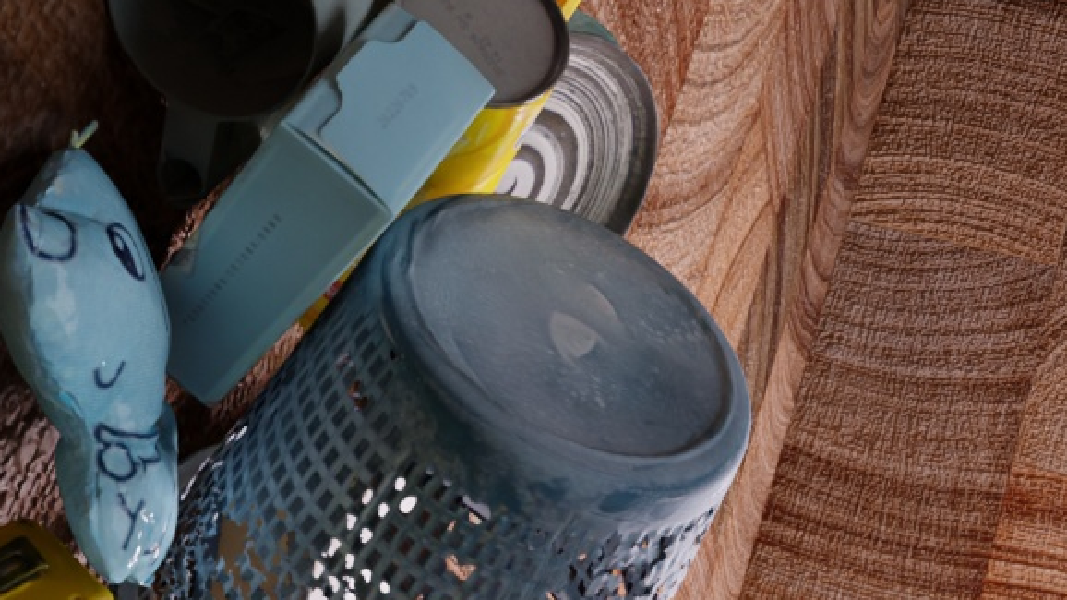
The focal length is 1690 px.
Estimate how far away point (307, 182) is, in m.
0.597
